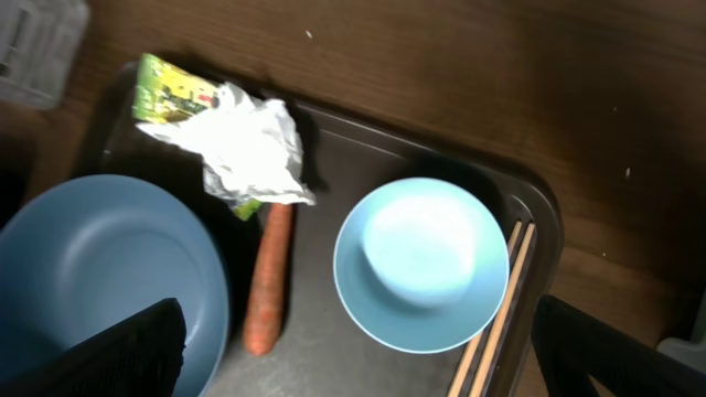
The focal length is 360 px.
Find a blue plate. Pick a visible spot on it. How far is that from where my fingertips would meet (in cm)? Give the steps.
Where the fingertips would meet: at (348, 328), depth ≈ 9.5 cm
Blue plate: at (423, 266), depth ≈ 28.3 cm
Ahead = object depth - fingertip depth = 28.3 - 9.5 = 18.8 cm
Right of the fingertips ≈ 5.8 cm
Down from the fingertips ≈ 2.0 cm
Distance = √(ahead² + right² + down²) = √(18.8² + 5.8² + 2.0²) = 19.8 cm
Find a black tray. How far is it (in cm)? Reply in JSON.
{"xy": [327, 362], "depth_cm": 29.3}
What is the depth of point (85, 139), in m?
0.321
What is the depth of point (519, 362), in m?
0.279
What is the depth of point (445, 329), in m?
0.257
